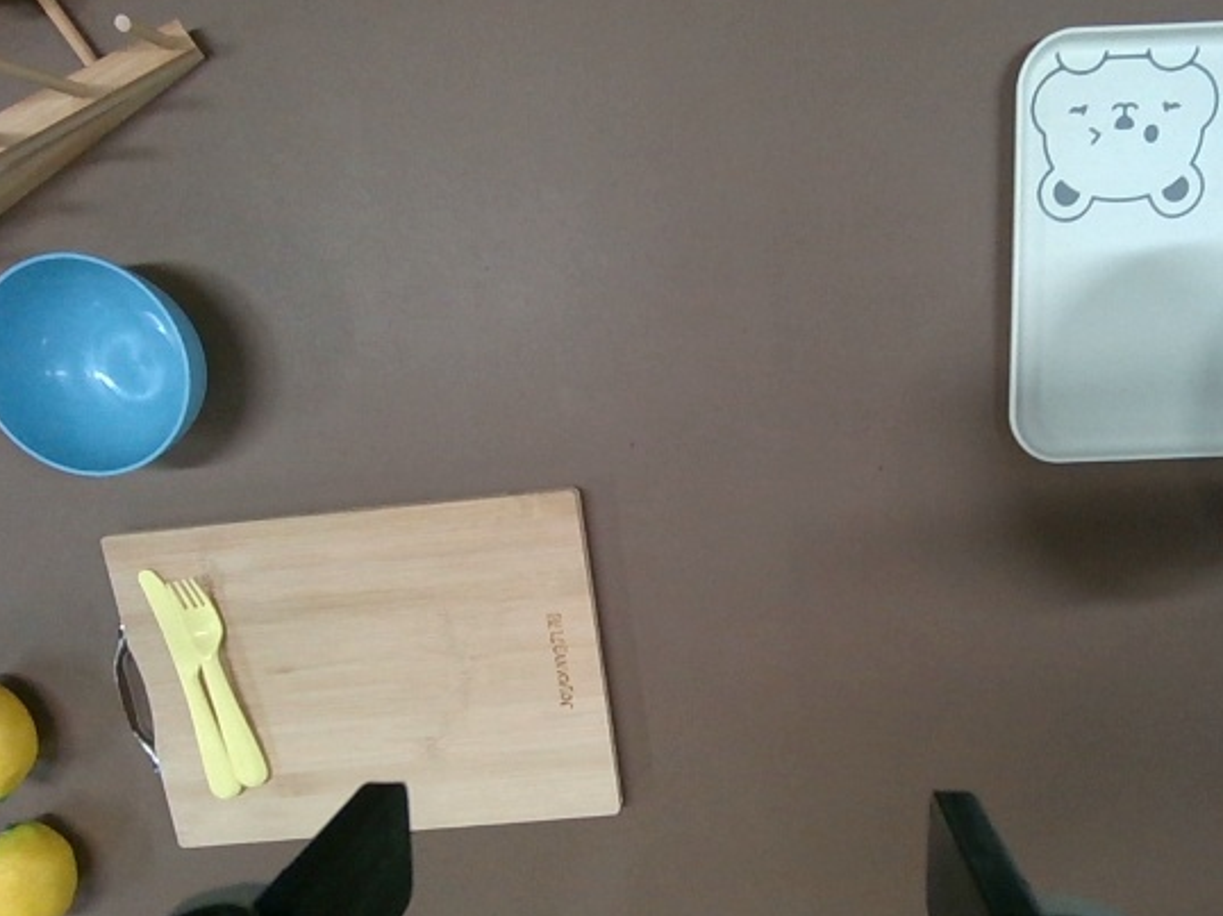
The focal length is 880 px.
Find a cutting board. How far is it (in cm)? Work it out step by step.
Position in the image: (412, 644)
Opposite edges: (149, 695), (599, 651)
Span in pixels = √((599 - 149)² + (695 - 651)²) = 452 px
Real span ≈ 32.4 cm
Distance = focal length × real span / span in pixels = 880 × 32.4 / 452 = 63.1 cm
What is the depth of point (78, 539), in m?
0.61
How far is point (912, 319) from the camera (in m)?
0.57
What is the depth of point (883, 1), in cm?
53.5
